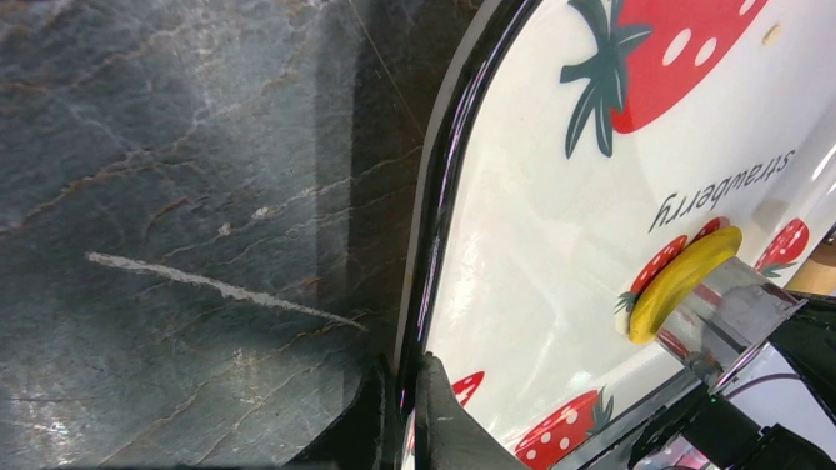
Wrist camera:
Operator: how far till the fingertips are even with the wooden roller at (x=827, y=265)
Measure in cm. Round it. Just the number.
Robot: 18
Operator: Relative to my gripper, is the wooden roller at (x=827, y=265) on the left or the right?
Robot: right
